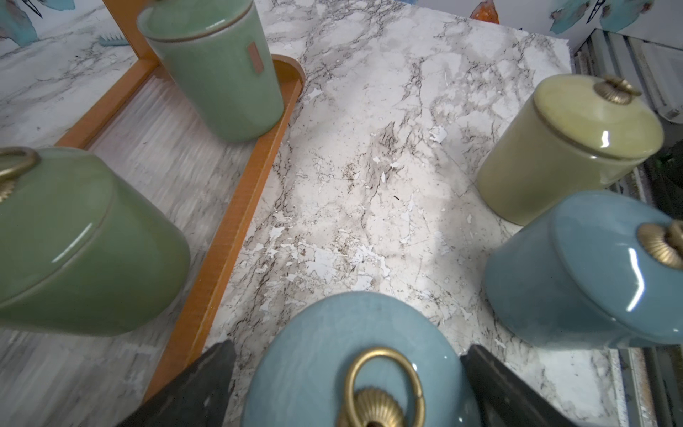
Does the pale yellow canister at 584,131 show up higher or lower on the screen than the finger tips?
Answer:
higher
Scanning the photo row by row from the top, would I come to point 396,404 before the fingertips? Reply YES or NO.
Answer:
NO
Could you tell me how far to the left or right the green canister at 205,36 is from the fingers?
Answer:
8.6 centimetres to the left
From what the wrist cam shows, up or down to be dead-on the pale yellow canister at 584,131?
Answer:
up
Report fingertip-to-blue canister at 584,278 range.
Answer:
11.9 centimetres
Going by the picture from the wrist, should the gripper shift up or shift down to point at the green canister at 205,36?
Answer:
up
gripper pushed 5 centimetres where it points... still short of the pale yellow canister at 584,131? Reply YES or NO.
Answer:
YES
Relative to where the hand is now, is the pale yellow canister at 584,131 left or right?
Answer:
right
